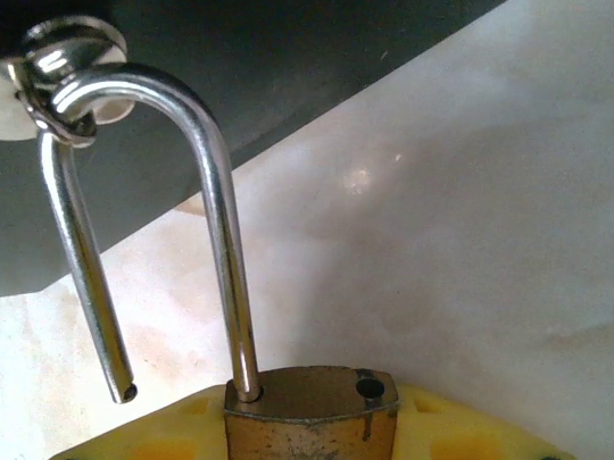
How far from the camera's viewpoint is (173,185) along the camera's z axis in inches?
4.33

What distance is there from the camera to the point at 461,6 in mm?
80

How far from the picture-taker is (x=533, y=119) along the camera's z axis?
81mm

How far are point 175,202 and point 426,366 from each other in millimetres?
75

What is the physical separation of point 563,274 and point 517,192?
0.64 inches

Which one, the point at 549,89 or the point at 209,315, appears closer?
the point at 549,89

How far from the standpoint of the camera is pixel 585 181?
0.077 meters

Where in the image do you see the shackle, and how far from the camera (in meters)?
(221, 227), 0.069 meters

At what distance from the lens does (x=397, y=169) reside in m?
0.093

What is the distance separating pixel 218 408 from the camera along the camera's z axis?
79 millimetres

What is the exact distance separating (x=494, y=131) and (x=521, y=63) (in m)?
0.013

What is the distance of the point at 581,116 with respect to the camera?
77mm

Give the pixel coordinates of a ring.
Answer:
[73, 58]

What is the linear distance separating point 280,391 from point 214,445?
18 mm

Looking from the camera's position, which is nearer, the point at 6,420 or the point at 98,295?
the point at 98,295

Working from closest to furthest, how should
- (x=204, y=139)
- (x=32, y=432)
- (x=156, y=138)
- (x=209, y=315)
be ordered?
(x=204, y=139)
(x=156, y=138)
(x=209, y=315)
(x=32, y=432)

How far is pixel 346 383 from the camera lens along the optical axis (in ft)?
0.278

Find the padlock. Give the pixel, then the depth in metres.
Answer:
(308,436), 0.073 metres

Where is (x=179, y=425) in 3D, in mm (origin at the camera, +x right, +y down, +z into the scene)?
(-21, 32, 72)

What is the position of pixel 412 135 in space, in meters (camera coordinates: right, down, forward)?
(0.021, -0.019, 0.091)
